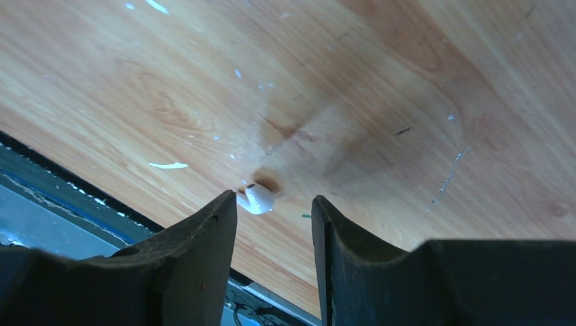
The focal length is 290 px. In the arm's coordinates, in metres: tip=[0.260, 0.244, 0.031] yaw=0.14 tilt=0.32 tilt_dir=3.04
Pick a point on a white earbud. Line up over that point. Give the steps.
White earbud: at (257, 200)
Spot straight below the gripper: (282, 175)
Offset right in the picture ≈ -0.014 m
Offset up in the picture ≈ -0.017 m
Picture right, in the arm's axes = (cos(yaw), sin(yaw)) = (cos(0.14), sin(0.14)) = (0.990, 0.140)
Picture up, in the arm's axes = (-sin(yaw), cos(yaw)) = (-0.140, 0.990)
Move = offset right * picture right + offset up * picture up = -0.014 * (0.990, 0.140) + (-0.017) * (-0.140, 0.990) = (-0.011, -0.019) m
Target = tip + move = (0.260, 0.244) + (-0.011, -0.019) = (0.249, 0.225) m
Distance to move = sqrt((-0.011)^2 + (-0.019)^2) = 0.022 m
Lined up before the move (within 0.02 m)? 0.022 >= 0.02, so no
